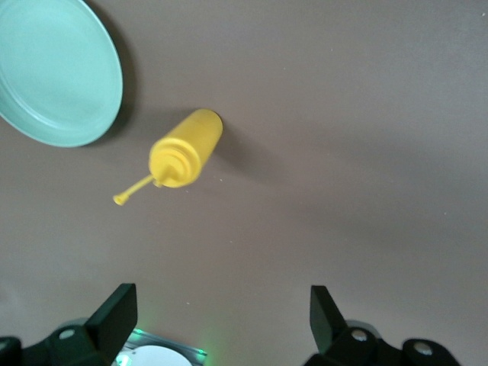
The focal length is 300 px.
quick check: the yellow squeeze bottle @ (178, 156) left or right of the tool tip Hmm, left.
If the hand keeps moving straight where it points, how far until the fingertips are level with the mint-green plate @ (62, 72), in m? The mint-green plate @ (62, 72) is 0.242 m ahead.
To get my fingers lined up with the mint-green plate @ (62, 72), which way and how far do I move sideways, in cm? Maybe 22.6 cm left.
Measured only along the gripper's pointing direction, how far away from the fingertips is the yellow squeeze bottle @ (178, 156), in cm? I'd say 10.3 cm.
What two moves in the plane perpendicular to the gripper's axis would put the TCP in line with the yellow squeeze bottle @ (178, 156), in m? You'd move 0.047 m left and 0.072 m up.
